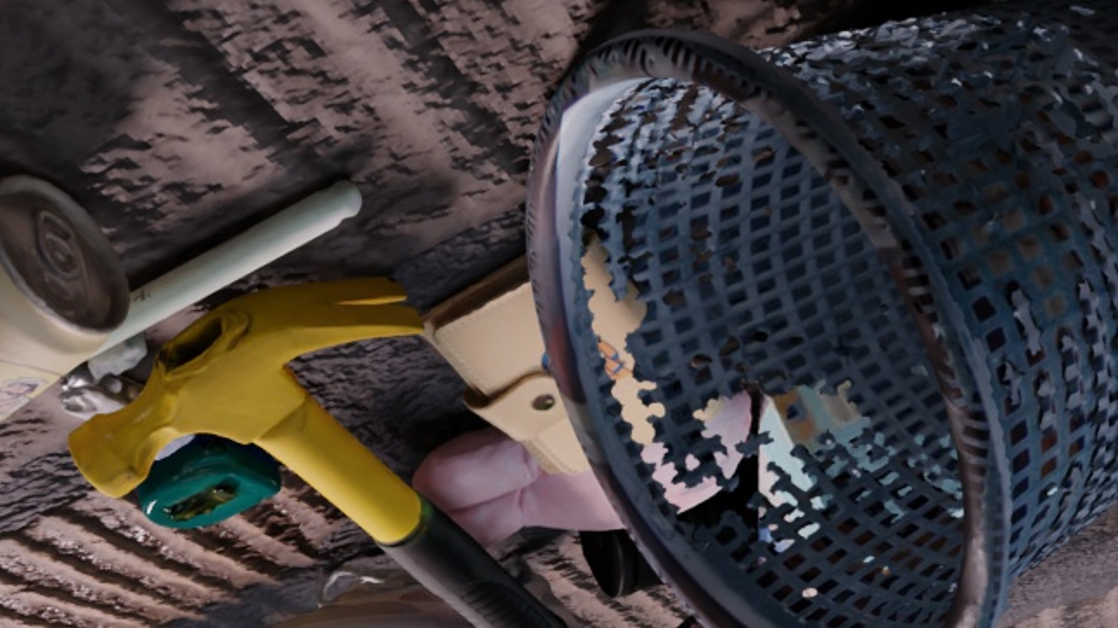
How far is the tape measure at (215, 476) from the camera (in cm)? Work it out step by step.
Edges: (143, 512), (269, 454)
Physical size ≈ 5.9 cm
Size in the image = √((269 − 143)² + (512 − 454)²) = 139 px
Focal length ≈ 1590 px
Distance from the camera = focal length × physical size / size in the image = 1590 × 5.9 / 139 = 67.5 cm
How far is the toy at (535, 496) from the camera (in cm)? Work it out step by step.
Edges: (413, 483), (746, 437)
Physical size ≈ 15.6 cm
Size in the image = √((746 − 413)² + (483 − 437)²) = 336 px
Distance from the camera = focal length × physical size / size in the image = 1590 × 15.6 / 336 = 73.8 cm
